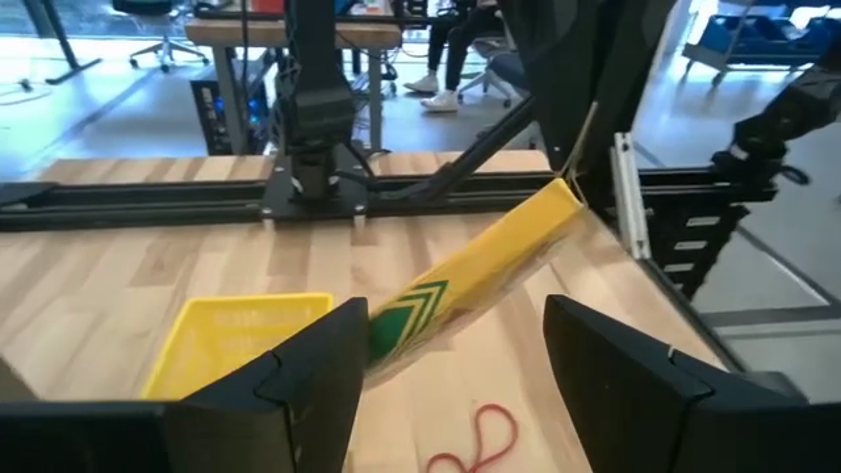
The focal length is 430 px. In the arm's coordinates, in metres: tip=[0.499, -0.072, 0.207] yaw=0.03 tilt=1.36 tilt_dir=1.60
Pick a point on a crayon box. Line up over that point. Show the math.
Crayon box: pixel (473, 281)
Going straight down, the gripper lands at: (462, 314)
Gap right in the image ≈ 0.002 m
Gap up in the image ≈ 0.002 m
Image right, in the arm's axes = (cos(yaw), sin(yaw)) = (cos(0.03), sin(0.03)) = (1.000, 0.030)
Image up, in the arm's axes = (-sin(yaw), cos(yaw)) = (-0.030, 1.000)
Move = gap right × image right + gap up × image up = 0.002 × (1.000, 0.030) + 0.002 × (-0.030, 1.000) = (0.002, 0.002) m
Target = tip + move = (0.499, -0.072) + (0.002, 0.002) = (0.501, -0.070) m
Length of the move = √(0.002² + 0.002²) = 0.003 m
Lined up before moving (within 0.02 m)? 0.003 < 0.02, so yes
